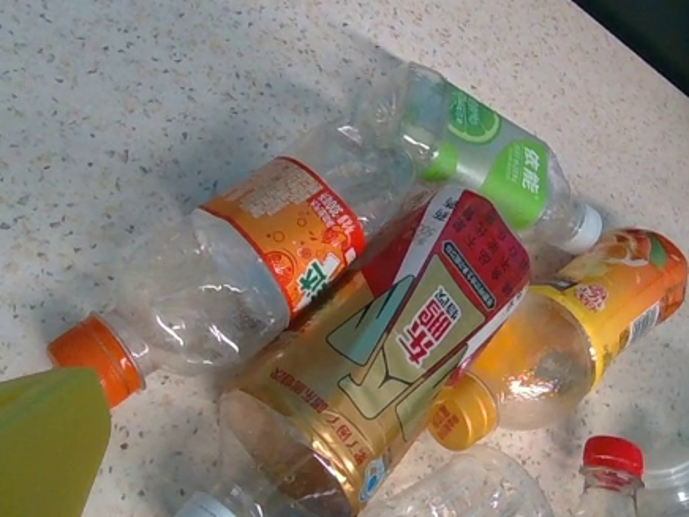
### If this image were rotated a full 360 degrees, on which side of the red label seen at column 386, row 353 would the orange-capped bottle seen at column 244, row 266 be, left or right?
Left

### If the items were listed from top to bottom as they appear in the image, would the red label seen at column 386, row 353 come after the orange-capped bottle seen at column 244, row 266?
Yes

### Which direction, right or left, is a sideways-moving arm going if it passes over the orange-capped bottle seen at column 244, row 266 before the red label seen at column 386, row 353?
Right

